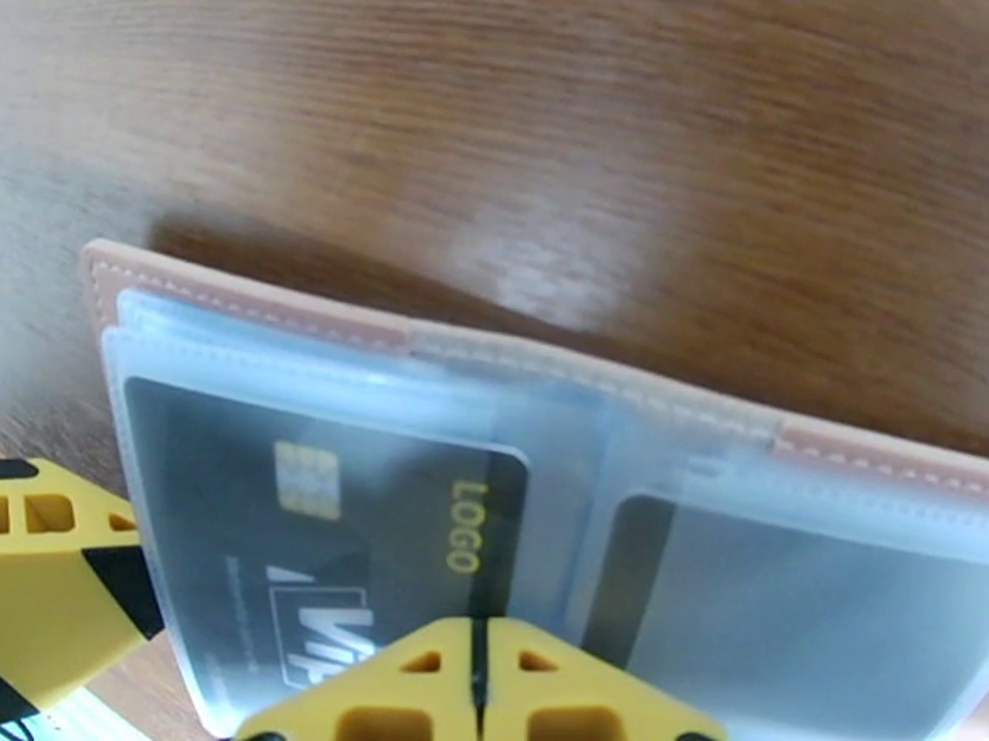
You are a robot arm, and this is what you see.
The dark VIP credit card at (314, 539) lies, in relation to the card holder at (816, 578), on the left side of it in the image.
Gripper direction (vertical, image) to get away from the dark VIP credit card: down.
